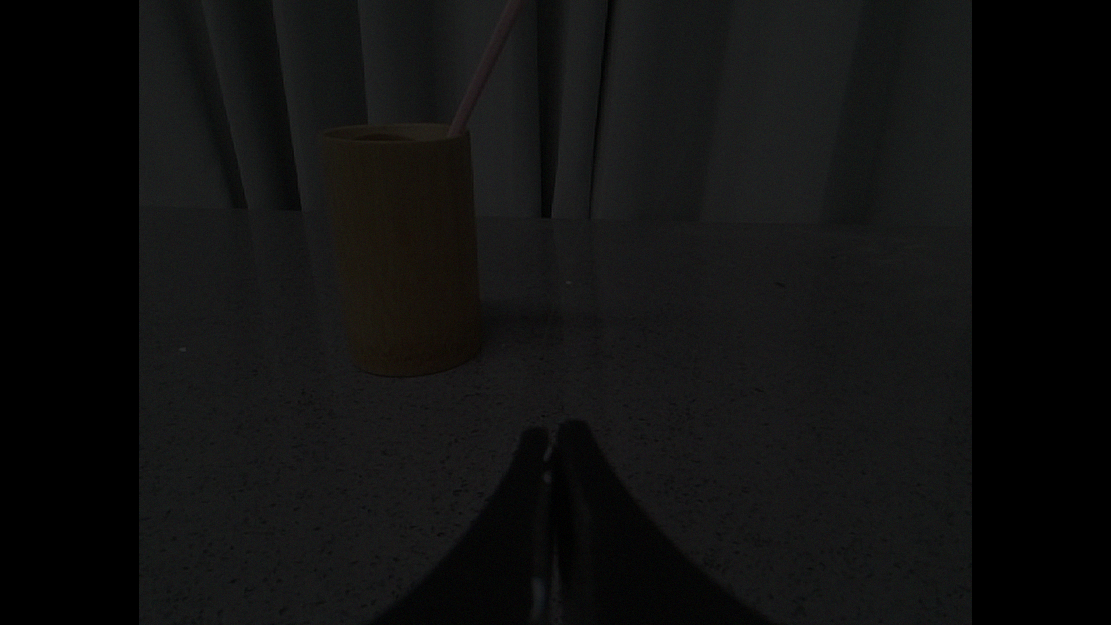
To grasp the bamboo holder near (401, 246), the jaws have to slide left.
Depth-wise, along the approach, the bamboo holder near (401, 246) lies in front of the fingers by 8.4 inches.
